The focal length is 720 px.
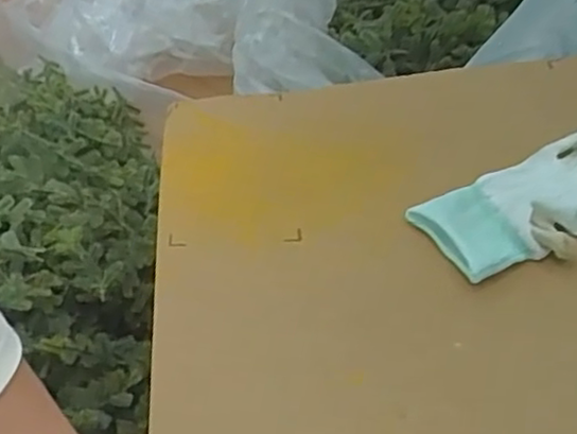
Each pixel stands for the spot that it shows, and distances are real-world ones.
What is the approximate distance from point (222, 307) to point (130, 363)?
34.3 centimetres

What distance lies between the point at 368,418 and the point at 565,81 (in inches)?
14.18

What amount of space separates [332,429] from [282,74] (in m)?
0.54

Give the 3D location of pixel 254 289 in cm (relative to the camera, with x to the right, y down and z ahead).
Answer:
(-2.3, 4.9, 48.1)

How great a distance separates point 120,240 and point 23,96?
0.37 metres

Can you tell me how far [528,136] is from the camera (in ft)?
1.93

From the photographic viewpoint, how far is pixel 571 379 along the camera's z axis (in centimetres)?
43.3

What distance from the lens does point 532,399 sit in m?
0.42

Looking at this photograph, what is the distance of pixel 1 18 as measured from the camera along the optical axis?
1.38 m

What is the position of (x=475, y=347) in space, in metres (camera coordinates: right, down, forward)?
(0.115, 0.080, 0.448)

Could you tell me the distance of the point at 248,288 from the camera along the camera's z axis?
0.48 meters

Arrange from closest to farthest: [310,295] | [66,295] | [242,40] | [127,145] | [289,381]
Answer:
[289,381] < [310,295] < [66,295] < [242,40] < [127,145]

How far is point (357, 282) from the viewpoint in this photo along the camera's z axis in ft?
1.58

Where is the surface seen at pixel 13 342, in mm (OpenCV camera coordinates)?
(-131, 60, 333)

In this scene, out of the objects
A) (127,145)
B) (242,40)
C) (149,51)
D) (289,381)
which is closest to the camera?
(289,381)

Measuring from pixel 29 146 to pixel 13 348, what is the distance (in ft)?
2.11

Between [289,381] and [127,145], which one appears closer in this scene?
[289,381]

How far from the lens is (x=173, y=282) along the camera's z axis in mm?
482

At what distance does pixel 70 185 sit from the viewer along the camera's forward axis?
0.85m

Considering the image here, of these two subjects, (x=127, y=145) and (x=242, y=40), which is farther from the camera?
(x=127, y=145)

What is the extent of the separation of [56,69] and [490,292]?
89.6 centimetres

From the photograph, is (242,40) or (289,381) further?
(242,40)

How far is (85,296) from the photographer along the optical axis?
0.76 m
